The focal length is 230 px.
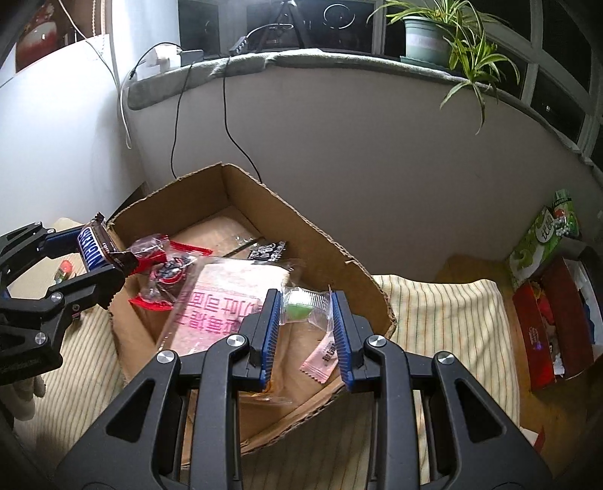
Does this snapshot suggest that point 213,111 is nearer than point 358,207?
Yes

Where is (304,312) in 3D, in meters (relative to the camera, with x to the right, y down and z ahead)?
(0.000, 0.035, 0.106)

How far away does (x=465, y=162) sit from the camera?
1.214 ft

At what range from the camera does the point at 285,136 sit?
0.430m

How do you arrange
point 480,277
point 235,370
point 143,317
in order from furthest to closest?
1. point 480,277
2. point 143,317
3. point 235,370

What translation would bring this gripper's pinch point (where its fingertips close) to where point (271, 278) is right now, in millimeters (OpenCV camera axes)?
(-25, -6, 43)

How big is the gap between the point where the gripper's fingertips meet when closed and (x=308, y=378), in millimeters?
68

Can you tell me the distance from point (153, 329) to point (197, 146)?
1.442 feet

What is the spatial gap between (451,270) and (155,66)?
95.9cm

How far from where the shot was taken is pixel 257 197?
22.9cm

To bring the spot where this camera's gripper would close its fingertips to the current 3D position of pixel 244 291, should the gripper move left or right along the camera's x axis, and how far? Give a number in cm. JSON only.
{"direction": "left", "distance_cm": 4.4}

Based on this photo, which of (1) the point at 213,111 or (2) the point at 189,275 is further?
(1) the point at 213,111

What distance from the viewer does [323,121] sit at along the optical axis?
15.48 inches

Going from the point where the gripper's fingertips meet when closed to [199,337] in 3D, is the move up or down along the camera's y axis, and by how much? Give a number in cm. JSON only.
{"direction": "down", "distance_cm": 2.9}

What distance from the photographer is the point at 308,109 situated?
38.3 centimetres

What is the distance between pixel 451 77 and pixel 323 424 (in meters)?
0.500

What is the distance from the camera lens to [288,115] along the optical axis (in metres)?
0.398

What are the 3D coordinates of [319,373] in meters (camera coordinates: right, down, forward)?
(0.012, 0.099, 0.148)

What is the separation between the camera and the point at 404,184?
0.446m

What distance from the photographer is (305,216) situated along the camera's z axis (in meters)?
0.564

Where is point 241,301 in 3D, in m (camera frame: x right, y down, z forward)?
(-0.044, 0.044, 0.155)

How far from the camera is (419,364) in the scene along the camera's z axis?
0.217 feet

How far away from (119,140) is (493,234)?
1050 millimetres

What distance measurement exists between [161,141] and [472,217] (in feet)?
2.607

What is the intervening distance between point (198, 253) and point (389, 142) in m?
0.377

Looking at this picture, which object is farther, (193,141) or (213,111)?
(193,141)

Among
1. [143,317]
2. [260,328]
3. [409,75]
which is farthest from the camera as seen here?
[409,75]
